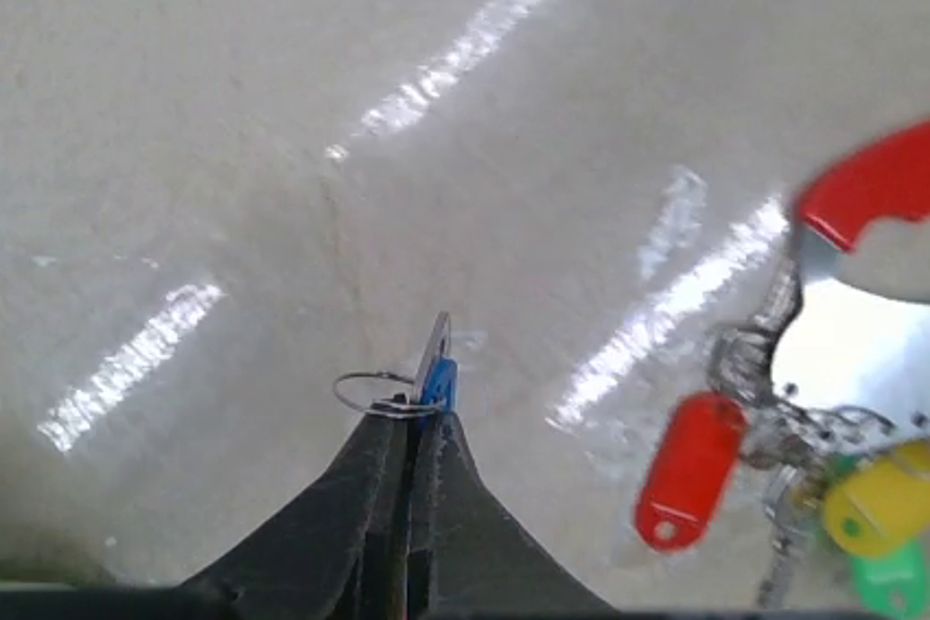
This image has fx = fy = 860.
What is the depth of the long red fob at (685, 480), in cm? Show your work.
True size ≈ 4.9 cm
Opposite edges: (656, 549), (723, 394)
Apparent size = √((723 − 656)² + (549 − 394)²) = 169 px
Distance from the camera = focal length × true size ÷ apparent size = 860 × 4.9 ÷ 169 = 24.9 cm
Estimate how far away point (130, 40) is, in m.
0.219
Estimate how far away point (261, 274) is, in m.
0.229
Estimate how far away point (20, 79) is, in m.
0.217
